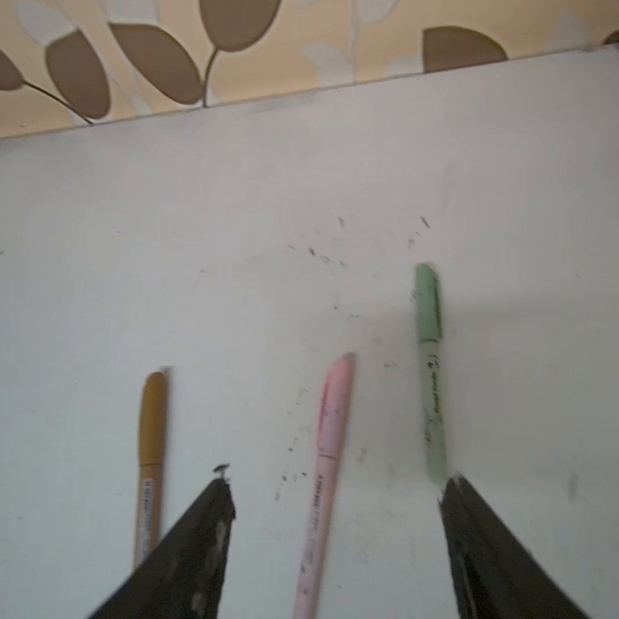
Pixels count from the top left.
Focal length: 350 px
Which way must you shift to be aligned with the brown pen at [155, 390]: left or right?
left
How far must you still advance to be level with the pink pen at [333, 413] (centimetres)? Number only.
10.5
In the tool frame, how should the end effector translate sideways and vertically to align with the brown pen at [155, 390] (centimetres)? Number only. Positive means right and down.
-12.7, 7.5
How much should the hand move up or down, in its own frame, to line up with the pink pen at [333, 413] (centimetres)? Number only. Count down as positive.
7.2
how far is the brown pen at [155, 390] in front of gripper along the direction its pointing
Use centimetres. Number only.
13.1
